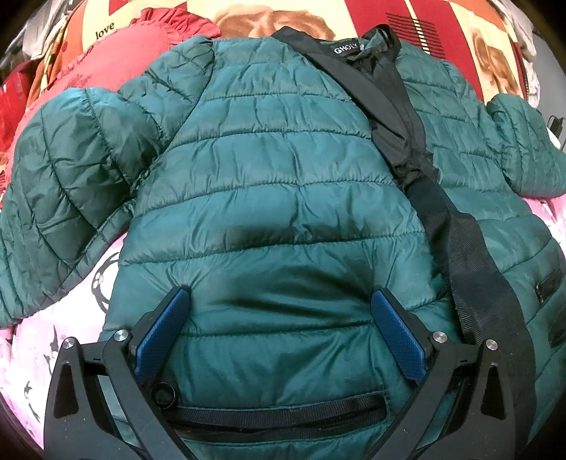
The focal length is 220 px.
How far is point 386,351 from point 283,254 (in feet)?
0.229

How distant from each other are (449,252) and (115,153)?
9.56 inches

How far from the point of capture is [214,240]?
0.120 metres

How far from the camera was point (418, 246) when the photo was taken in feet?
0.356

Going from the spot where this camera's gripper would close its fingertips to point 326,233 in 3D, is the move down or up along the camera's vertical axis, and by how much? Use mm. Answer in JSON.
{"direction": "up", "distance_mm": 34}

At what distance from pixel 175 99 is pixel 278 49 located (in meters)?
0.133

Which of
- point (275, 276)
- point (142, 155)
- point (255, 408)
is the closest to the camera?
point (255, 408)

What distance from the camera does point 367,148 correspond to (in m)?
0.165

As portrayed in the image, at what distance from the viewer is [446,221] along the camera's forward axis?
0.113 m

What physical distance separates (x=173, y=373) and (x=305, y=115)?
0.672 ft

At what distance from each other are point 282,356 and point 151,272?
8.4 centimetres

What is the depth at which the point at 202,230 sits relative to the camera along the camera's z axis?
0.125 metres

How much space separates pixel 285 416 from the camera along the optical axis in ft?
0.209

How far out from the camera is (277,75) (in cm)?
18.0

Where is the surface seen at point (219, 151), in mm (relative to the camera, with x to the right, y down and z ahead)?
(-47, -62, 155)

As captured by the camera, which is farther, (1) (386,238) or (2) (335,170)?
(2) (335,170)

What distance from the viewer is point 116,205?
0.490 feet

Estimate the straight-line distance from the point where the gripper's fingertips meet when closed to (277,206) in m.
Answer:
0.051

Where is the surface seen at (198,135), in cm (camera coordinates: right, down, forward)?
(-6.7, -7.9, 15.8)

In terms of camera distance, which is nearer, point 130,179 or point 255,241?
point 255,241

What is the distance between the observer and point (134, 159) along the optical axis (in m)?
0.141

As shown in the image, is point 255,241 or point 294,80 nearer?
point 255,241

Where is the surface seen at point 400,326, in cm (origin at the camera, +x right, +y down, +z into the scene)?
(4.9, 3.8, 7.3)

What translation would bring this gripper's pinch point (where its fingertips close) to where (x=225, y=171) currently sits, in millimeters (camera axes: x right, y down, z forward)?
(-39, -78, 19)

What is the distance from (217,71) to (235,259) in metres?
0.198

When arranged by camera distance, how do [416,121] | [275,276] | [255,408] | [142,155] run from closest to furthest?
1. [255,408]
2. [275,276]
3. [142,155]
4. [416,121]

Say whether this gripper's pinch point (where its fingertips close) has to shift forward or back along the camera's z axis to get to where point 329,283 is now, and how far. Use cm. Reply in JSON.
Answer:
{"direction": "back", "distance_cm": 3.1}
